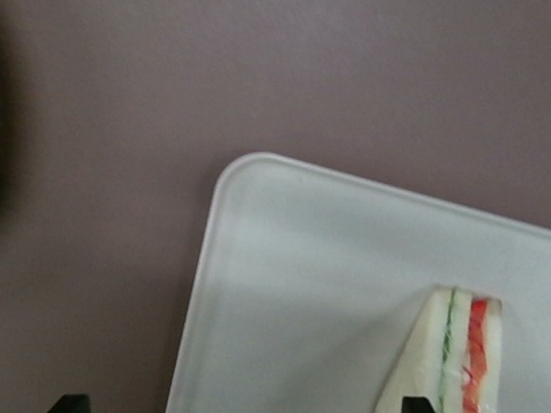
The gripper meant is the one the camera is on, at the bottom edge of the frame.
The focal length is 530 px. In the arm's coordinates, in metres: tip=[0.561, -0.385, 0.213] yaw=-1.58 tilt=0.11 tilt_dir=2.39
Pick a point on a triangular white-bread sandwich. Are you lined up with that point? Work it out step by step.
Triangular white-bread sandwich: at (450, 359)
Going straight down, the gripper lands at: (292, 235)
Gap right in the image ≈ 0.104 m
Gap up in the image ≈ -0.072 m
Image right, in the arm's axes = (cos(yaw), sin(yaw)) = (cos(-1.58), sin(-1.58)) = (-0.009, -1.000)
Image up, in the arm's axes = (-sin(yaw), cos(yaw)) = (1.000, -0.009)
Move = gap right × image right + gap up × image up = 0.104 × (-0.009, -1.000) + (-0.072) × (1.000, -0.009) = (-0.073, -0.103) m
Goal = tip + move = (0.561, -0.385) + (-0.073, -0.103) = (0.488, -0.488) m
Length of the move = √((-0.073)² + (-0.103)²) = 0.126 m
Lined up (within 0.02 m)? 0.126 ≥ 0.02, so no
